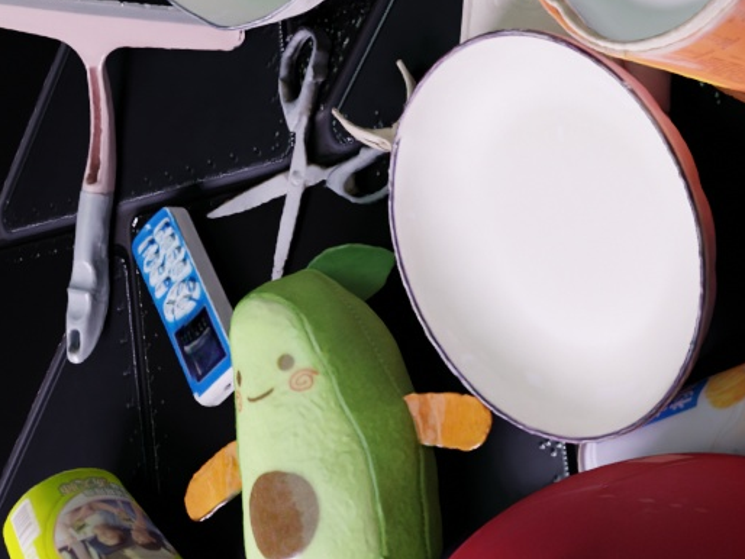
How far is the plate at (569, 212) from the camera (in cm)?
61.3
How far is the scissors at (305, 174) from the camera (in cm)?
79.4
